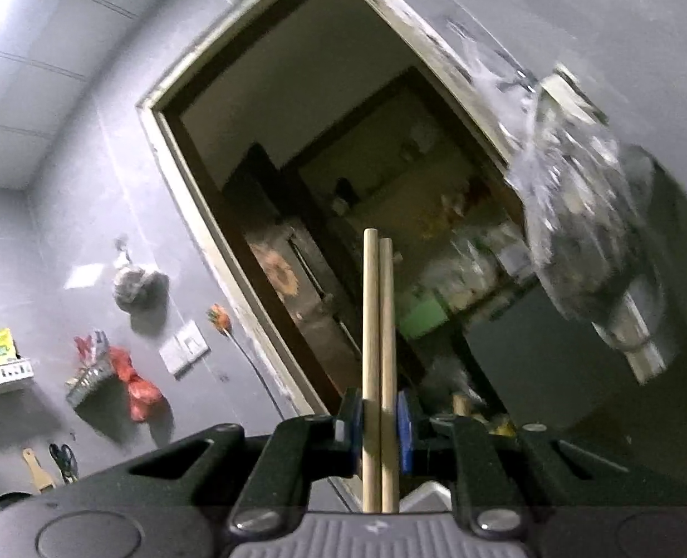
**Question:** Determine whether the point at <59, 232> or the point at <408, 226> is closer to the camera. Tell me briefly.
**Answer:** Going with the point at <59, 232>.

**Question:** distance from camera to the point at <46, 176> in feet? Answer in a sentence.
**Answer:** The point at <46, 176> sits about 4.4 ft away.

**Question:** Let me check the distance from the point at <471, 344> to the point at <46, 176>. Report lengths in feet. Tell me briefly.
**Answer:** 5.7 ft

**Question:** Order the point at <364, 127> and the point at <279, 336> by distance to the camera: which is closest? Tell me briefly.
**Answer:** Looks like the point at <279, 336>.

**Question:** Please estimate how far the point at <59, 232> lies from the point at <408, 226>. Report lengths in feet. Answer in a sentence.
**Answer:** The distance is about 5.3 ft.

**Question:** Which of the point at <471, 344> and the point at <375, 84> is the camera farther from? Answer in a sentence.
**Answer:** The point at <375, 84> is further away.

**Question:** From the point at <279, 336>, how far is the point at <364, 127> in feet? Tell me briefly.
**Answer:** Roughly 4.9 ft.

